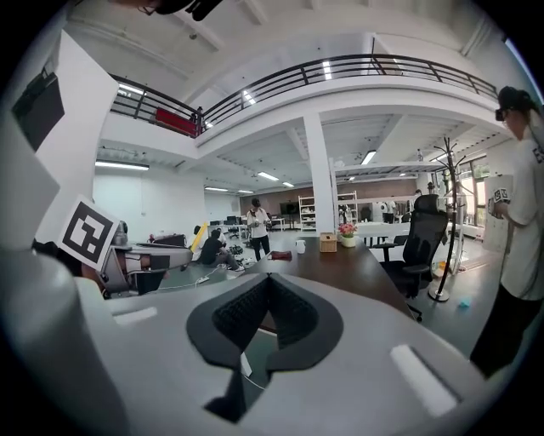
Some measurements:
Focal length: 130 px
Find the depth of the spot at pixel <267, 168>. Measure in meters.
4.13 meters

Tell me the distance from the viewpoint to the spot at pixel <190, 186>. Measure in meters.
3.44 meters

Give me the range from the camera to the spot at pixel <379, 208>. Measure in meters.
4.64 meters

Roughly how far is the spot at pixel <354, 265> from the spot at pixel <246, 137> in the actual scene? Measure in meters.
2.10 meters

